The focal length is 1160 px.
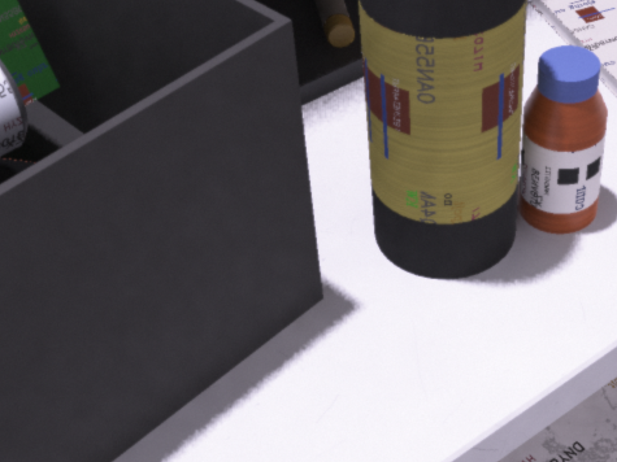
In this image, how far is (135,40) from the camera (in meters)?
0.584

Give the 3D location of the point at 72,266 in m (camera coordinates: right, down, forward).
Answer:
(-0.092, 0.014, 0.456)

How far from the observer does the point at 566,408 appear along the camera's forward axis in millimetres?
563

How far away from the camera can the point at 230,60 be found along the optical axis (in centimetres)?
46.3

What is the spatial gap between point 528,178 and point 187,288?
0.196m

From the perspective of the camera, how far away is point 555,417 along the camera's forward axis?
1.838 ft

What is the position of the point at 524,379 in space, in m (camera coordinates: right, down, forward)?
(0.102, 0.070, 0.547)

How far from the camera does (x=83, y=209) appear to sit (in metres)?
0.445

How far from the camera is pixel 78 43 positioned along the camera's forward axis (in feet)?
2.094

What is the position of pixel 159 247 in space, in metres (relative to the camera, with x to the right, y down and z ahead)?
(-0.062, 0.007, 0.486)

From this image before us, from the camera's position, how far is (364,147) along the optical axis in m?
0.678

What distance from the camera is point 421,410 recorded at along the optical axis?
53.9cm

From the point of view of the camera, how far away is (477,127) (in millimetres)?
530

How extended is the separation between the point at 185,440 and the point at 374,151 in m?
0.165
